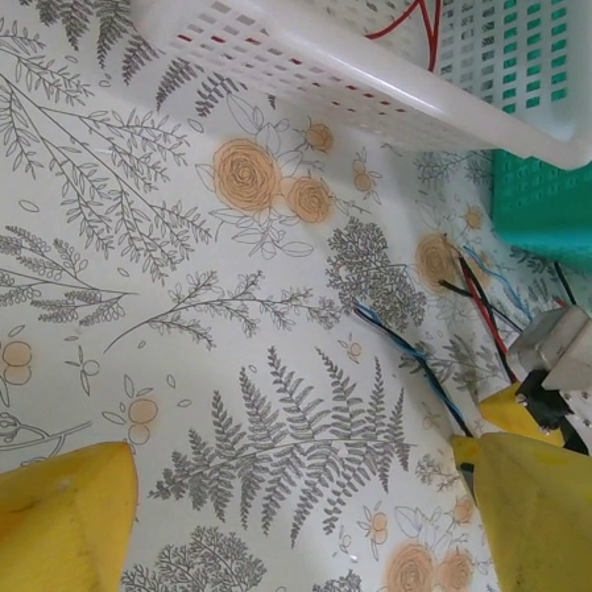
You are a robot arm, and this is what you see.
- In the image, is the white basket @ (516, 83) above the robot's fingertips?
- yes
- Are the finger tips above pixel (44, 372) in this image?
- no
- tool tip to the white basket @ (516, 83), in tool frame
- 128 mm to the right; 43 mm up; 253 mm forward
